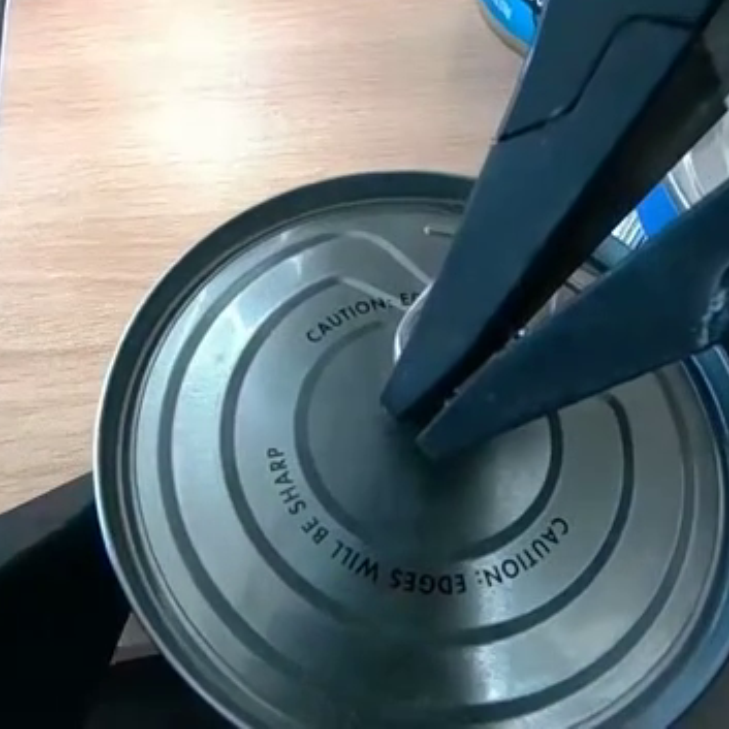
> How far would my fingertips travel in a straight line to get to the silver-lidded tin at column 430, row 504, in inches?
The fingertips are 1.0 in from the silver-lidded tin at column 430, row 504.
